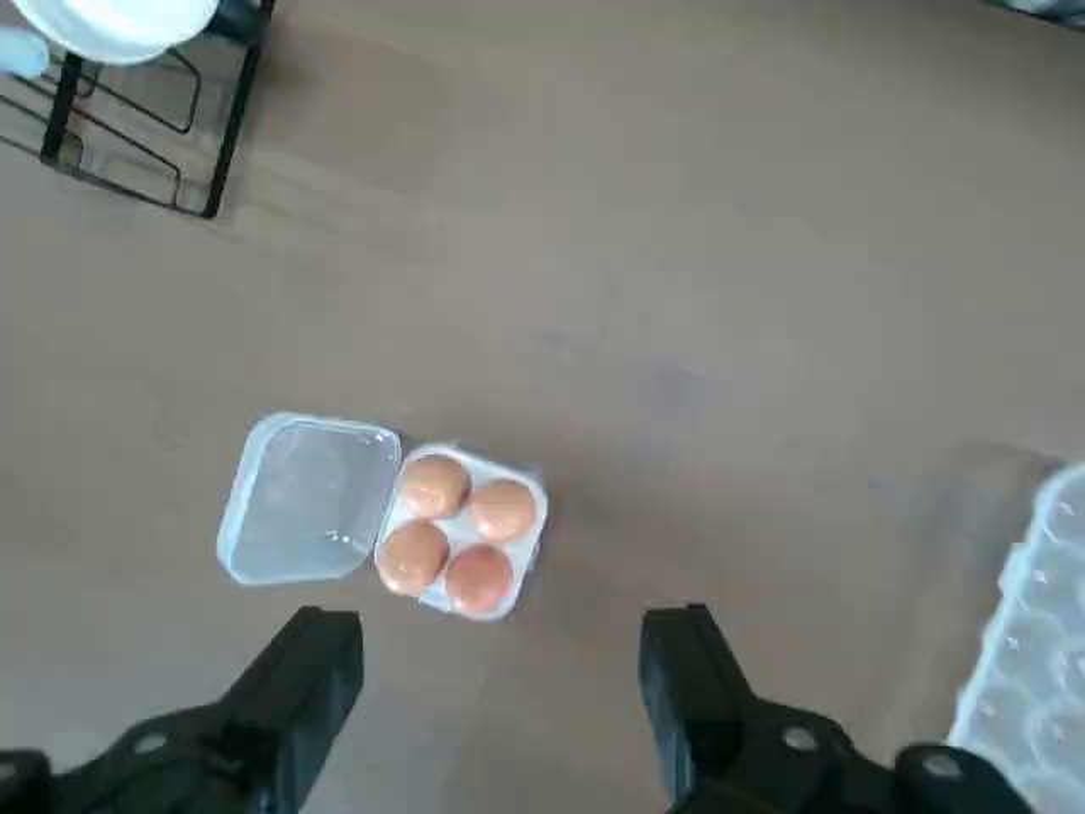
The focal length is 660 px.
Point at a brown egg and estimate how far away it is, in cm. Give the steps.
Position in the image: (412, 558)
Edge pixels: (392, 590), (433, 524)
Size in pixels = √((433 − 392)² + (590 − 524)²) = 78 px
Actual size ≈ 4.9 cm
Distance = focal length × actual size ÷ size in pixels = 660 × 4.9 ÷ 78 = 41.5 cm
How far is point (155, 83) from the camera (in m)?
0.469
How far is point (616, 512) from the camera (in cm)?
46.1
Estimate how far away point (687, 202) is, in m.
0.444
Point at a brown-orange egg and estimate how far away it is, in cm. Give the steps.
Position in the image: (434, 482)
Edge pixels: (400, 486), (468, 486)
Size in pixels = 468 − 400 = 68 px
Actual size ≈ 4.3 cm
Distance = focal length × actual size ÷ size in pixels = 660 × 4.3 ÷ 68 = 41.7 cm
